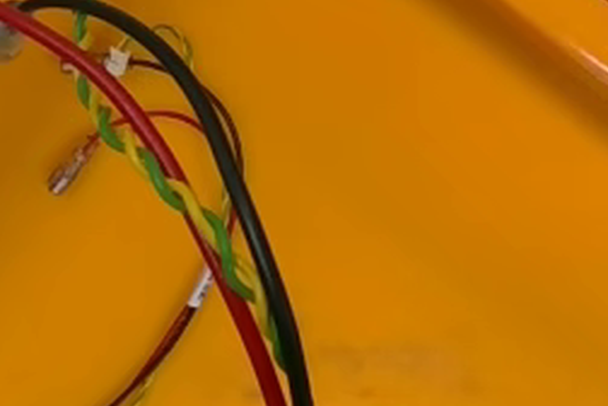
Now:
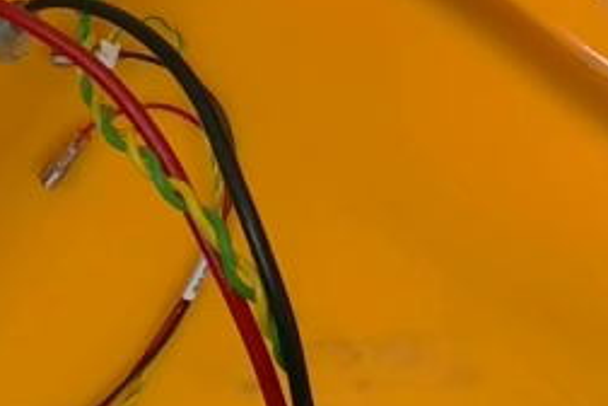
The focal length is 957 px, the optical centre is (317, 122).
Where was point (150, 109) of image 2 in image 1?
[154, 116]
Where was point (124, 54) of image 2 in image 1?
[132, 62]
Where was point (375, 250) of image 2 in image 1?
[380, 258]
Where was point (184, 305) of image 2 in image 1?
[189, 312]
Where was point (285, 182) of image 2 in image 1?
[292, 190]
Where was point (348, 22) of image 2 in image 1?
[356, 33]
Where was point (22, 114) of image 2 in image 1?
[31, 121]
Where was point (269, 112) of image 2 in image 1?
[276, 121]
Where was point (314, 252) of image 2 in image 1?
[320, 260]
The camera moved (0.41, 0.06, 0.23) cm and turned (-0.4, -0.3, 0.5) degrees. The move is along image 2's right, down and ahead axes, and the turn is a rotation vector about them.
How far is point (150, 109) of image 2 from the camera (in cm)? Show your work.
Same point in image 1: (154, 116)
Lens distortion: small
Without the rotation = (154, 116) rotated by (0.4, 0.3, -0.5) degrees = (159, 111)
Shift in x = 159 − 150 = 9 px, too small to triangulate
Estimated depth ≈ 30.8 cm
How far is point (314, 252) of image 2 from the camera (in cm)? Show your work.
Same point in image 1: (320, 260)
Lens distortion: small
Without the rotation = (320, 260) rotated by (0.4, 0.3, -0.5) degrees = (326, 253)
Shift in x = 326 − 314 = 12 px
Pixels from centre = 326 − 317 = 9 px
Depth = (focal length × move right − pixels from centre × move ahead) ÷ shift = (957 × 0.41 − 9 × 0.23) ÷ 12 = (392.37 − 2.07) ÷ 12 = 390.3 ÷ 12 = 32.5 cm
